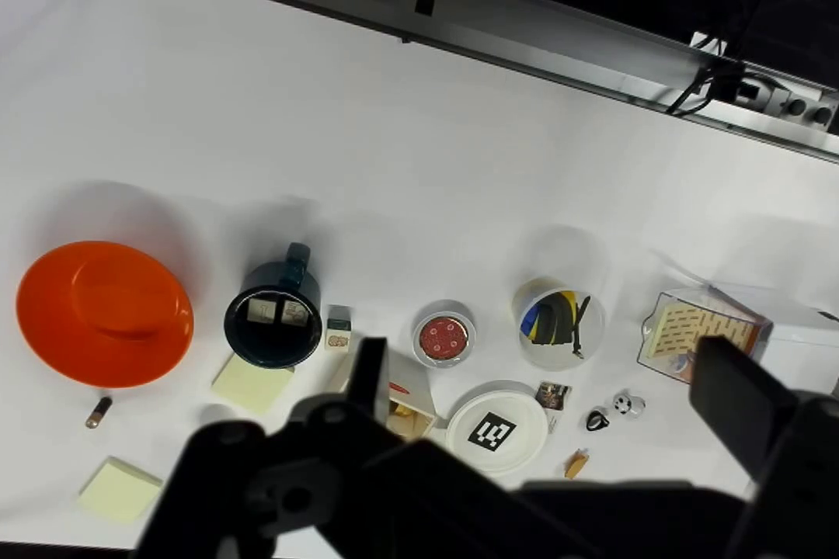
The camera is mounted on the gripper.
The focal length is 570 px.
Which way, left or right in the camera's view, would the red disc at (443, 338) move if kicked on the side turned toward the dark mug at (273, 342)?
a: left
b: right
b
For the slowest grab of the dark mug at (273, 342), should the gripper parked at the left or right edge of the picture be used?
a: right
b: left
a
